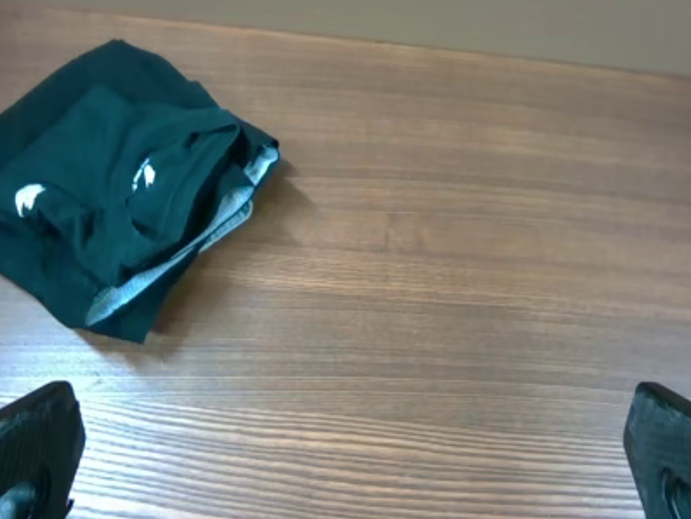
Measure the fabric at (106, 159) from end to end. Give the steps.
True span ≈ 25.8 cm
Edges: (15, 282), (174, 69)
Span in pixels = √((174 − 15)² + (282 − 69)²) = 266 px
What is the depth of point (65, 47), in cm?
70.6
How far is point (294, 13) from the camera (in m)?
0.737
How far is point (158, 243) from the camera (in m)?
0.459
